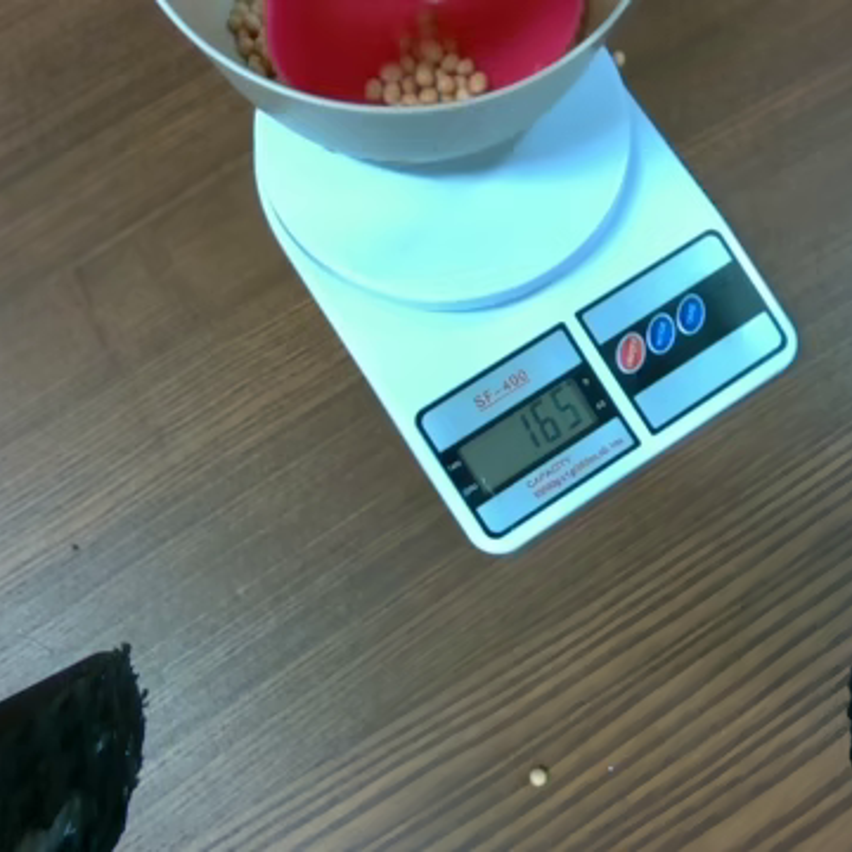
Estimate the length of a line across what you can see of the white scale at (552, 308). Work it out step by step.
True size ≈ 15.0 cm
Edges: (350, 354), (668, 150)
Size in pixels = sqrt((668 - 350)^2 + (354 - 150)^2) = 378 px
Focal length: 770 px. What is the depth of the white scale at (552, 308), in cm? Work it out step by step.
Depth = focal length * true size / size in pixels = 770 * 15.0 / 378 = 30.6 cm
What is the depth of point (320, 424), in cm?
30.5
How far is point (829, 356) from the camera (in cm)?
32.1
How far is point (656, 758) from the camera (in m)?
0.29
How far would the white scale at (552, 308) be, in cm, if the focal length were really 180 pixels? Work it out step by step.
Depth = focal length * true size / size in pixels = 180 * 15.0 / 378 = 7.1 cm
